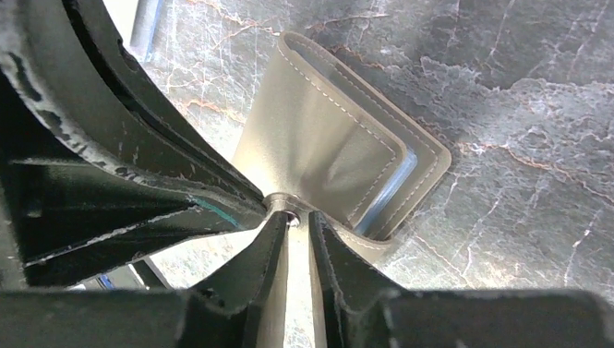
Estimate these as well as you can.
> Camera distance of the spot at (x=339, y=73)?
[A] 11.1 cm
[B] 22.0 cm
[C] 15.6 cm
[C] 15.6 cm
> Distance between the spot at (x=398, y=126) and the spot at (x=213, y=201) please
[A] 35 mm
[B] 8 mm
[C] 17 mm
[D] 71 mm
[D] 71 mm
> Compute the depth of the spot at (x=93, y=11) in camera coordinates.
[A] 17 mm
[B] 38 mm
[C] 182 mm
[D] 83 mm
[D] 83 mm
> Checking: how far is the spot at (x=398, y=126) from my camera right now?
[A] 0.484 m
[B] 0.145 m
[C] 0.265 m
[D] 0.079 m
[B] 0.145 m
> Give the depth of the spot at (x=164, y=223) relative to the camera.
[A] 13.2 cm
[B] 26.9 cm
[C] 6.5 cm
[A] 13.2 cm
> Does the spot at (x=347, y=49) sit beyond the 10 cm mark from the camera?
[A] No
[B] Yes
[B] Yes
